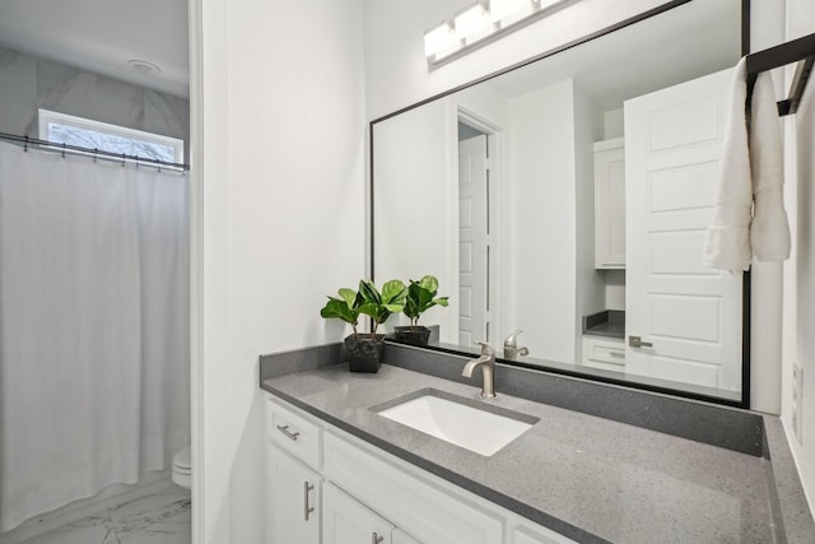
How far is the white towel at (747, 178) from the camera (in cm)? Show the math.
Opposite edges: (769, 71), (735, 272)
Real size ≈ 29.4 cm
Apparent size = √((769 - 735)² + (272 - 71)²) = 204 px
Focal length ≈ 390 px
Depth = focal length × real size / apparent size = 390 × 29.4 / 204 = 56.2 cm
